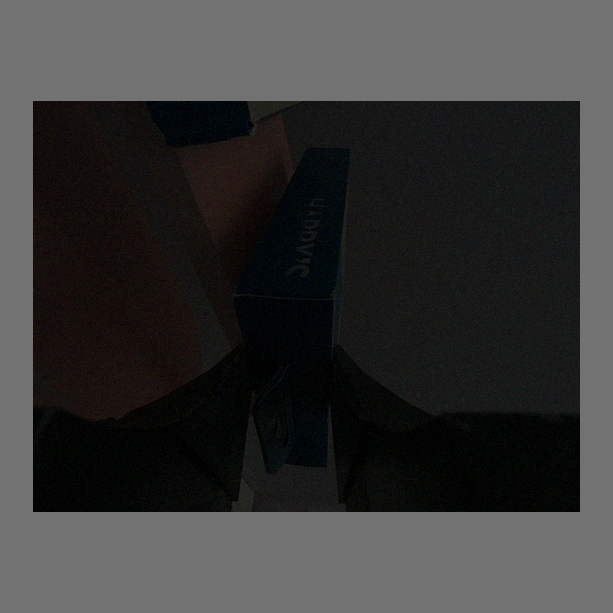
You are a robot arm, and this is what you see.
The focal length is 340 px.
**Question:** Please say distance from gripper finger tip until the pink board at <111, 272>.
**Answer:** 23.3 cm

